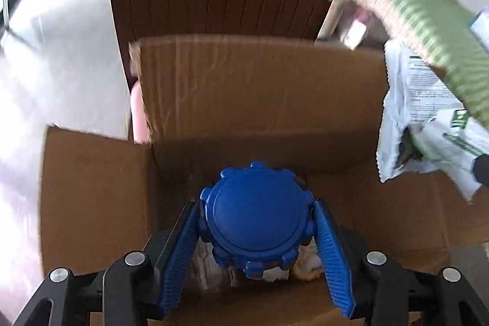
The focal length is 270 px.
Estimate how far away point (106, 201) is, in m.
0.156
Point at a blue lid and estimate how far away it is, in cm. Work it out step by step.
Position in the image: (256, 225)
Edge pixels: (200, 219), (311, 219)
Size in pixels = 311 - 200 = 111 px
Physical size ~ 4.9 cm
Distance from the camera = focal length * physical size / size in pixels = 270 * 4.9 / 111 = 11.9 cm
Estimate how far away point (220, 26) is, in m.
0.407
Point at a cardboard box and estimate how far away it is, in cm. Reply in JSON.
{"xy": [300, 107], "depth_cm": 21.5}
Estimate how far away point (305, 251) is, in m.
0.314
